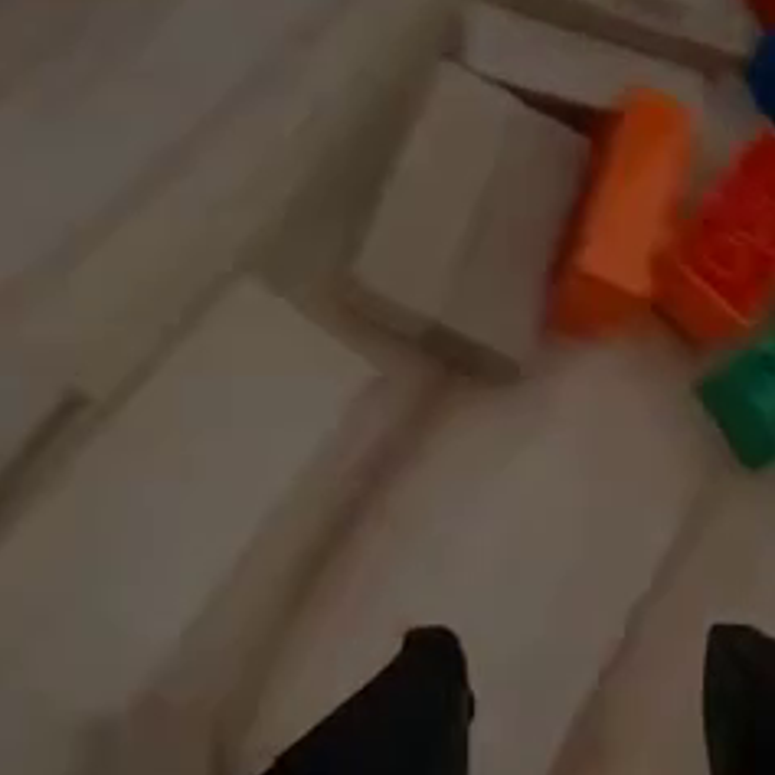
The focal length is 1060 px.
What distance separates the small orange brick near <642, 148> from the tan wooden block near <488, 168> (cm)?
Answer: Just about 4.2 cm.
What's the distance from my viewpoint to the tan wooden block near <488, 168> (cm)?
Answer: Looks like 28.8 cm.
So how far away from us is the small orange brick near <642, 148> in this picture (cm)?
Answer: 28.8 cm.
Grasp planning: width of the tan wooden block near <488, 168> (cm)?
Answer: Probably around 4.8 cm.
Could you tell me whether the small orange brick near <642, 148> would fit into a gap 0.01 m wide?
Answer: No.
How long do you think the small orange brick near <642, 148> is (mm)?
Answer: Around 69 mm long.
